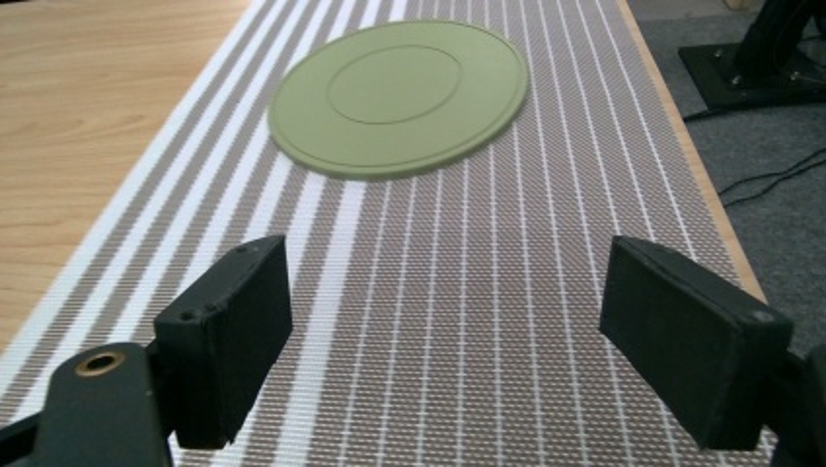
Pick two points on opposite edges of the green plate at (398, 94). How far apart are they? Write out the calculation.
Physical size ≈ 15.4 cm
Edge pixels: (273, 100), (523, 100)
Size in pixels = 523 − 273 = 250 px
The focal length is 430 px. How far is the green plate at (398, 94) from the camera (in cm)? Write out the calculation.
Distance from the camera = focal length × physical size / size in pixels = 430 × 15.4 / 250 = 26.5 cm
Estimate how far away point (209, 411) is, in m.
0.07
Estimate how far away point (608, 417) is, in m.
0.13
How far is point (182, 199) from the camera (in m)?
0.23
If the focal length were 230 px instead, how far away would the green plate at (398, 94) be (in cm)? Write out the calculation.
Distance from the camera = focal length × physical size / size in pixels = 230 × 15.4 / 250 = 14.2 cm
